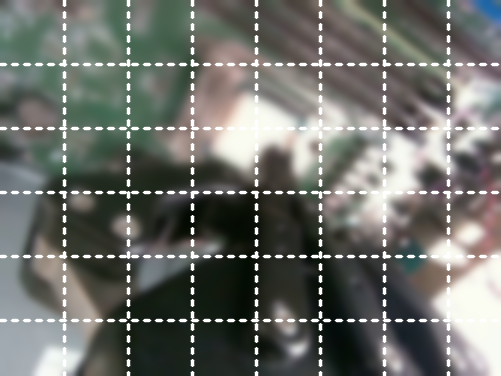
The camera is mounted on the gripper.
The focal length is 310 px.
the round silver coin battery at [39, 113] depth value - 17.3 centimeters
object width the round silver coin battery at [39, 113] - 2.4 centimeters
